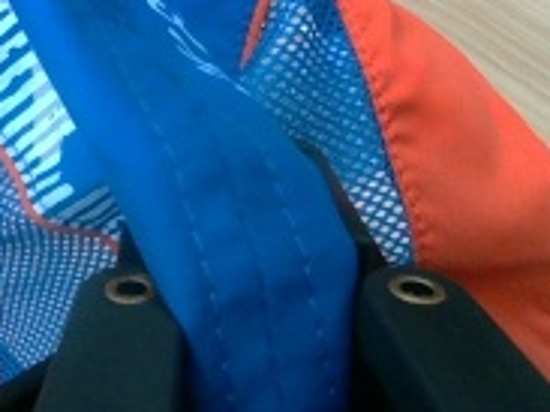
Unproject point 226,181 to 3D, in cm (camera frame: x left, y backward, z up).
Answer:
(0.6, -7.7, 0.3)

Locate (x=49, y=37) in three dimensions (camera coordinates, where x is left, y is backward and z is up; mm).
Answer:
(29, -79, 22)

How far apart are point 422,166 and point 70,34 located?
2.55 inches

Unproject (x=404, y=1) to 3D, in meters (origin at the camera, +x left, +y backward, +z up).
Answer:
(-0.086, -0.453, 0.139)

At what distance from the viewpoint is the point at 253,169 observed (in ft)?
0.260

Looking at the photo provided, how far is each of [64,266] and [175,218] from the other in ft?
0.141

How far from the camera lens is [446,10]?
0.451m

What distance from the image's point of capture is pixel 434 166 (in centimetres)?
11.8

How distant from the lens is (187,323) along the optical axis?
0.072 metres

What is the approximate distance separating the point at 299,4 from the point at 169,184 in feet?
0.208

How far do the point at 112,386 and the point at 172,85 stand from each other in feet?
0.127

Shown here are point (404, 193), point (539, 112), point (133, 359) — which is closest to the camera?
point (133, 359)

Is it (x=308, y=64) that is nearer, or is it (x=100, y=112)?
(x=100, y=112)

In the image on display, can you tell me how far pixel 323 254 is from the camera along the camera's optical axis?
80 mm

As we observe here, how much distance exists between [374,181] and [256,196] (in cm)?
4.2

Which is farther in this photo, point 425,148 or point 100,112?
point 425,148

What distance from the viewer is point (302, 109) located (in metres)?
0.121

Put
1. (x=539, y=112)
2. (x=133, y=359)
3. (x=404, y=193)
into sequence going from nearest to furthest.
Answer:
(x=133, y=359)
(x=404, y=193)
(x=539, y=112)

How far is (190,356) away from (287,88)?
0.064 meters

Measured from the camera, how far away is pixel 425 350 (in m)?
0.068

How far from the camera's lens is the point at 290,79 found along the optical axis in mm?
121

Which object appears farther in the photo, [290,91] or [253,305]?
[290,91]

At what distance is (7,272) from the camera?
112mm
